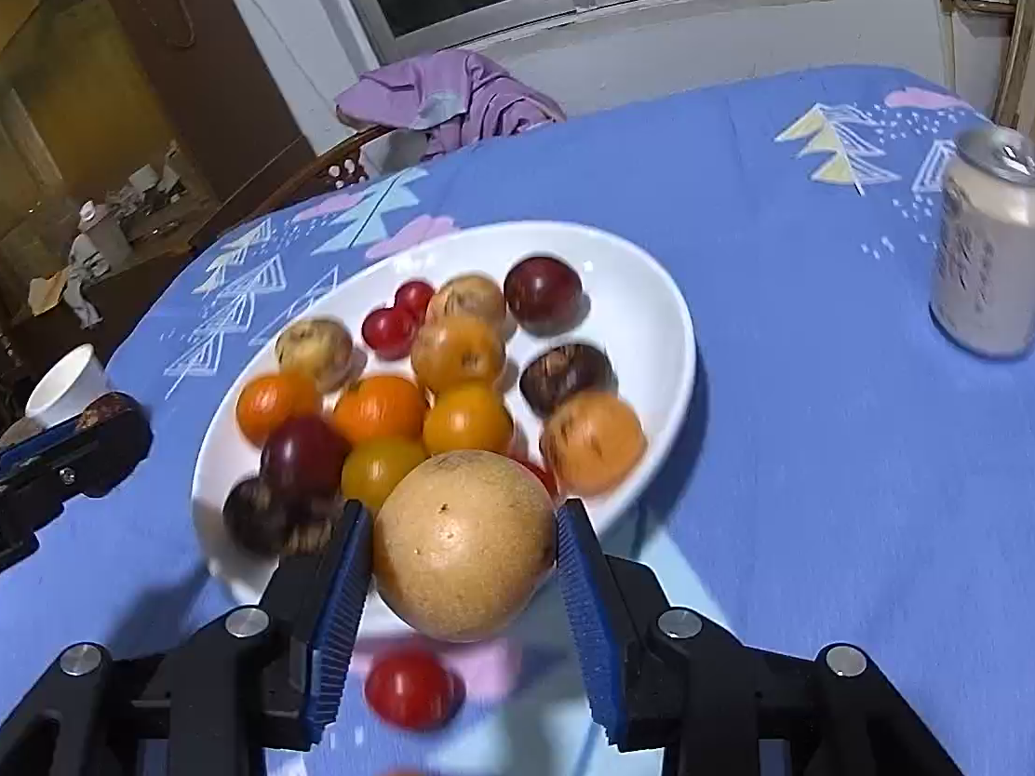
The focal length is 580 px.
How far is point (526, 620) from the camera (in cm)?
19.6
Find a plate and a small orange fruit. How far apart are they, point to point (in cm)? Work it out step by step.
Plate: pixel (636, 321), depth ≈ 26.2 cm
Small orange fruit: pixel (268, 401), depth ≈ 27.3 cm
Difference in the image plane ≈ 18.2 cm
Depth difference = 27.3 - 26.2 = 1.1 cm
Total distance = sqrt(difference in the image plane^2 + depth difference^2) = sqrt(18.2^2 + 1.1^2) = 18.2 cm
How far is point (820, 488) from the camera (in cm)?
18.5
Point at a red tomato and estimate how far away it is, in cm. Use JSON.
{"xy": [408, 687], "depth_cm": 16.8}
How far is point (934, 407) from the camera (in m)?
0.182
